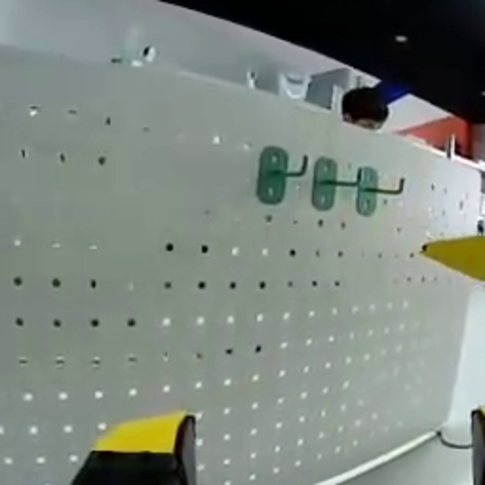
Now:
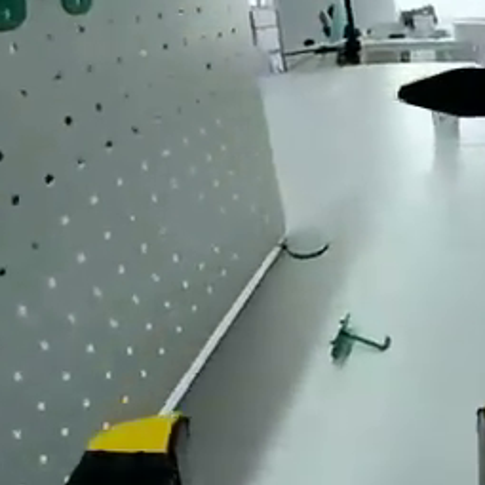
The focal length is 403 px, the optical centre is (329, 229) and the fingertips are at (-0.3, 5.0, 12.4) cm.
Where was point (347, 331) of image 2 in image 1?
out of view
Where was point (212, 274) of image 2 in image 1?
[363, 432]
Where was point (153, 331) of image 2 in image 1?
[300, 447]
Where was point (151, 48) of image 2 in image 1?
[402, 253]
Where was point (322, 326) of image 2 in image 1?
out of view
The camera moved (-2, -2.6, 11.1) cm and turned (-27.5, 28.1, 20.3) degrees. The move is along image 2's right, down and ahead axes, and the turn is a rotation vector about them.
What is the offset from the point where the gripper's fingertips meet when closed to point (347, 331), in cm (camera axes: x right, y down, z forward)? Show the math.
Same point in image 1: out of view, so can't triangulate
Depth by eye ≈ 33.5 cm
Right of the camera ≈ 1.6 cm
Down from the camera ≈ 8.7 cm
Offset = (right, down, depth) - fingertips = (1.6, 8.7, 33.5) - (-0.3, 5.0, 12.4) = (1.9, 3.7, 21.1) cm
Between the fingers? no
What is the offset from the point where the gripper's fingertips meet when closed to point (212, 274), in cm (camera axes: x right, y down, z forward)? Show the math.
Same point in image 1: (363, 432)
Lens distortion: too large to triangulate
Depth by eye ≈ 34.9 cm
Right of the camera ≈ -10.5 cm
Down from the camera ≈ 4.1 cm
Offset = (right, down, depth) - fingertips = (-10.5, 4.1, 34.9) - (-0.3, 5.0, 12.4) = (-10.2, -0.9, 22.5) cm
Between the fingers? no
